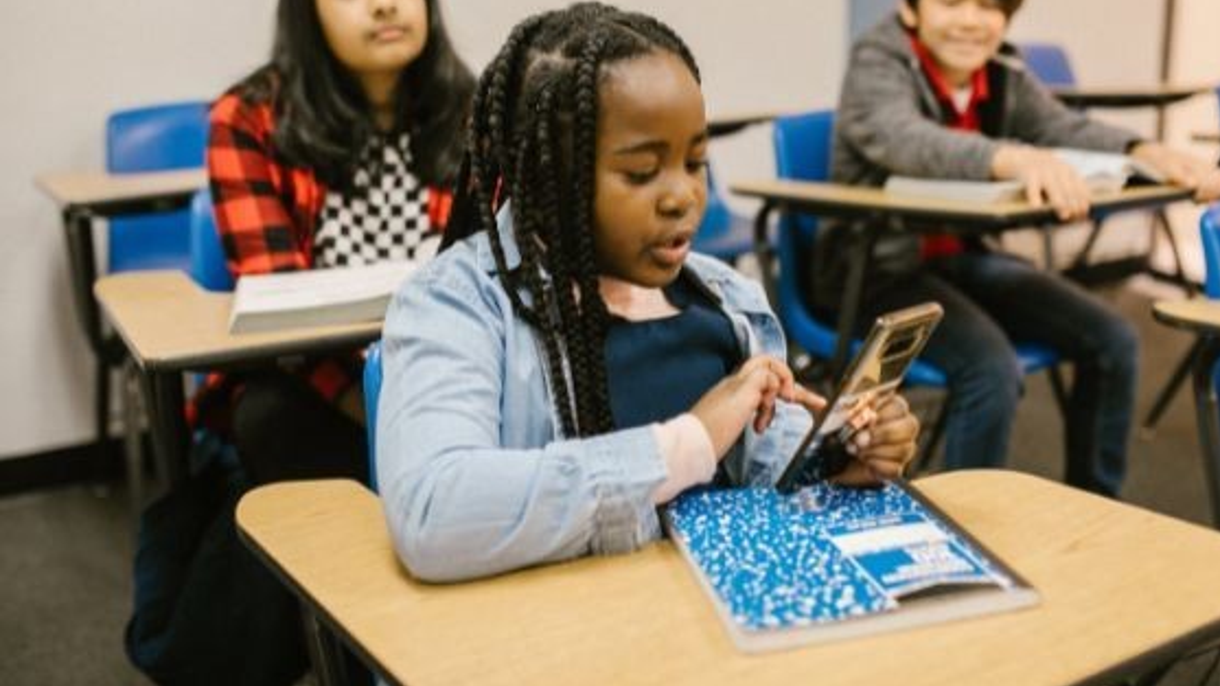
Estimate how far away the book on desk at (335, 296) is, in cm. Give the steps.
Edge pixels: (233, 291), (412, 273)
Physical size ≈ 24.0 cm
Size in pixels = √((412 − 233)² + (291 − 273)²) = 180 px
Focal length ≈ 1270 px
Distance = focal length × physical size ÷ size in pixels = 1270 × 24.0 ÷ 180 = 169.3 cm
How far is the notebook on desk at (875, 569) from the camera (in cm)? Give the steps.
Edge pixels: (666, 510), (1036, 597)
Physical size ≈ 26.9 cm
Size in pixels = √((1036 − 666)² + (597 − 510)²) = 380 px
Distance = focal length × physical size ÷ size in pixels = 1270 × 26.9 ÷ 380 = 89.9 cm
